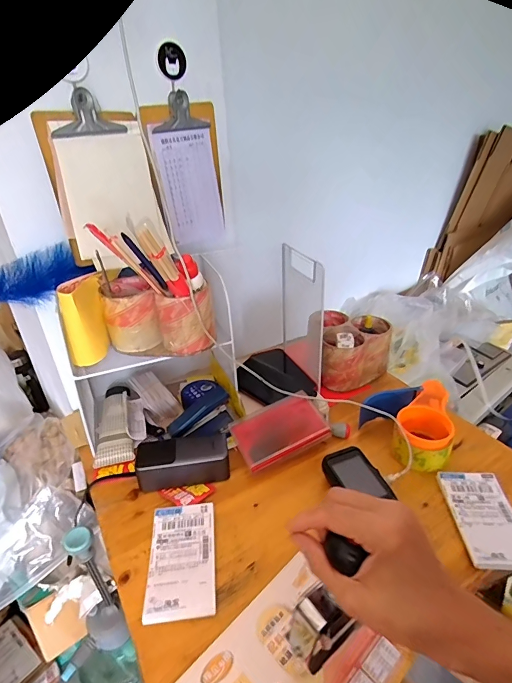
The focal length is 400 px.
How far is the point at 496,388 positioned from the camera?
47.05 inches

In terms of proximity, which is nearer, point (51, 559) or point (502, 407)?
point (51, 559)

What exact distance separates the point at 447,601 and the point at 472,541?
10.49 inches

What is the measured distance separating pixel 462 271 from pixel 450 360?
50.8cm

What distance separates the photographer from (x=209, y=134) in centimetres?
68.1

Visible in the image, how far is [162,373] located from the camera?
83.0cm

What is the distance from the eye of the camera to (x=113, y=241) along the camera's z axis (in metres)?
0.503

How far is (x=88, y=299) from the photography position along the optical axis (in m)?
0.530

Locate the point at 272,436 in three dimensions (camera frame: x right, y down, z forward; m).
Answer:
(0.025, 0.145, 0.610)

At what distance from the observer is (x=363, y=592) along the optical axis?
26.2 centimetres

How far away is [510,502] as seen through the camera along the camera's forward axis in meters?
0.523

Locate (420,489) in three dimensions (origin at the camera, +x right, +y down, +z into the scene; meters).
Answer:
(0.227, 0.204, 0.553)

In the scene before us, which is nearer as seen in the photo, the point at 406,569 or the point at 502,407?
the point at 406,569

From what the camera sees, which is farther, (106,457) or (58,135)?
(106,457)

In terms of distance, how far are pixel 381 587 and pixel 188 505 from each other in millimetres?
325

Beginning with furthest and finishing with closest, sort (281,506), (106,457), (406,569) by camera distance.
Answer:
(106,457)
(281,506)
(406,569)

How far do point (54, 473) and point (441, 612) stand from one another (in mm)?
786

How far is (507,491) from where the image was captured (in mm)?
536

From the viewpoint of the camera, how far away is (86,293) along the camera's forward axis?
522mm

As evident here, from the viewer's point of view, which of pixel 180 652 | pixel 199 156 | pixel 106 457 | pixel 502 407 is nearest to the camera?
pixel 180 652

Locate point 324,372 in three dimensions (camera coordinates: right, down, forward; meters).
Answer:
(0.124, 0.056, 0.725)

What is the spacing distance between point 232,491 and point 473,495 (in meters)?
0.320

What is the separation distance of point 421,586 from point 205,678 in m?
0.248
